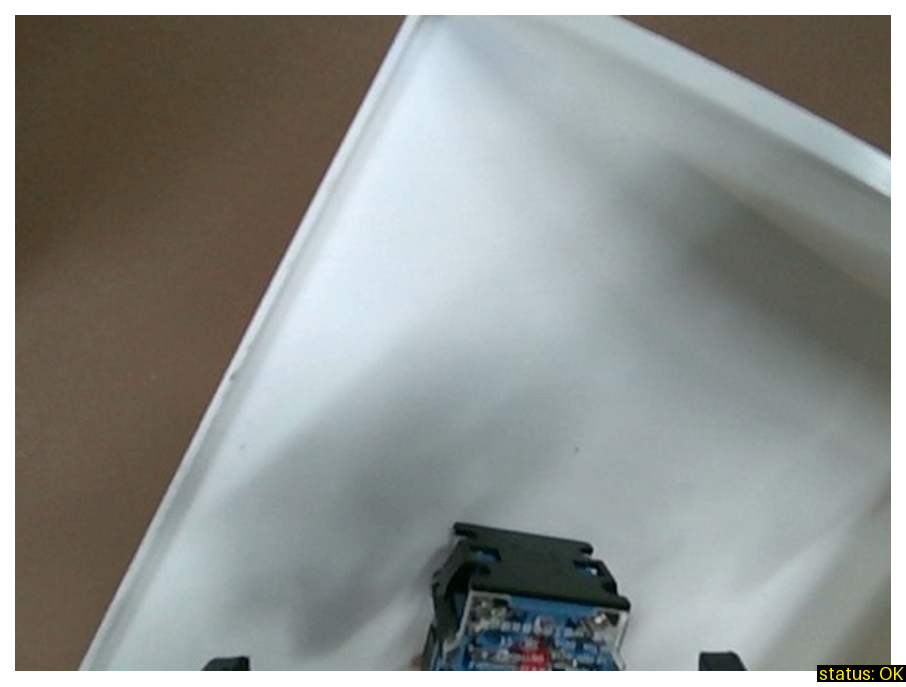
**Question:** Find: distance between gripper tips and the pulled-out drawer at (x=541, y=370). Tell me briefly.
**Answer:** The gap between the jaw tips and the pulled-out drawer at (x=541, y=370) is about 0.066 metres.

